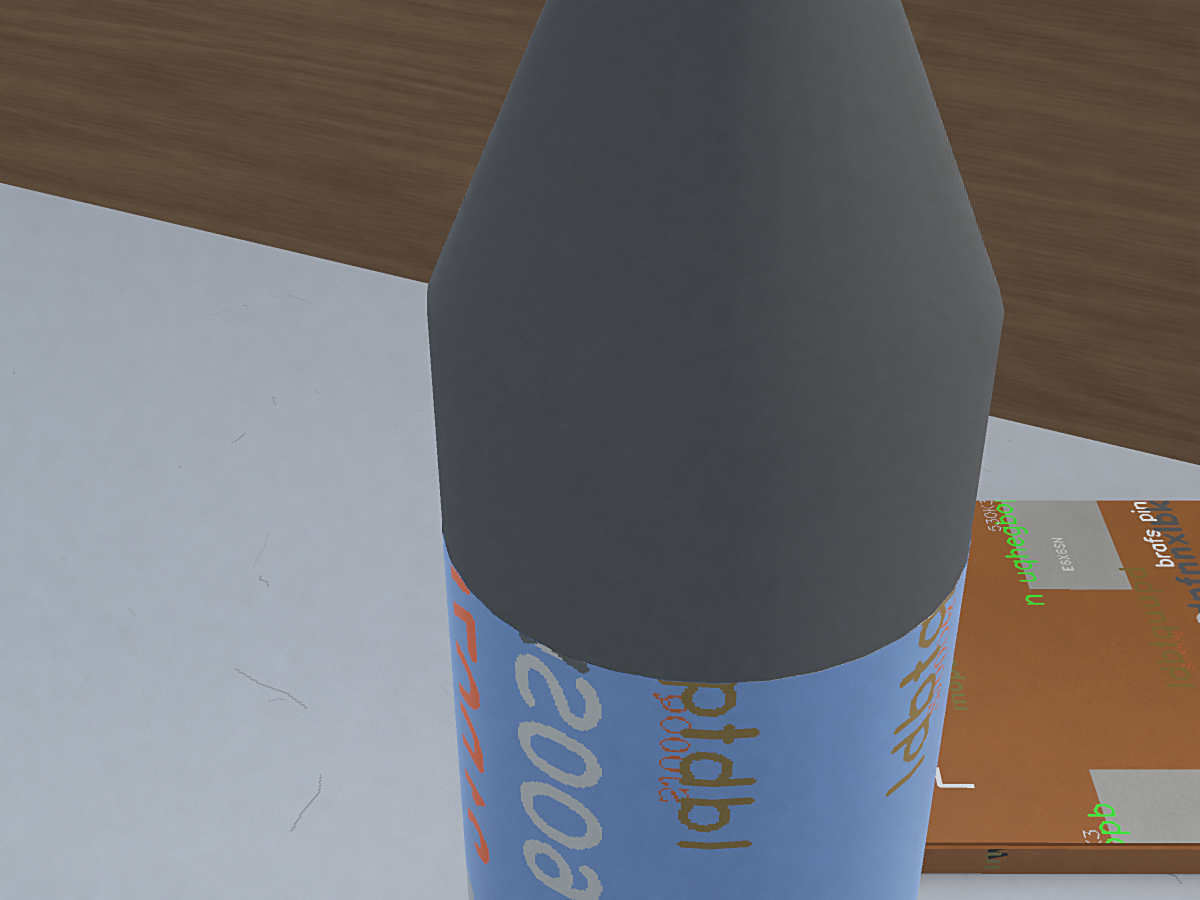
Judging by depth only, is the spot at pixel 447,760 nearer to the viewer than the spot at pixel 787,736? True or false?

false

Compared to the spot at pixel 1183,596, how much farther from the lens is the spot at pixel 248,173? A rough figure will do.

0.59 metres behind.

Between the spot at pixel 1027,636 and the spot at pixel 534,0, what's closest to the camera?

Closer: the spot at pixel 1027,636

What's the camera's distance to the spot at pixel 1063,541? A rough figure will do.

I'd estimate 0.47 metres.

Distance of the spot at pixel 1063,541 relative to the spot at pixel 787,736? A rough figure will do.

Looks like 0.27 metres.

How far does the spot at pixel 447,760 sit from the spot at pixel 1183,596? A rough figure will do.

Roughly 0.20 metres.

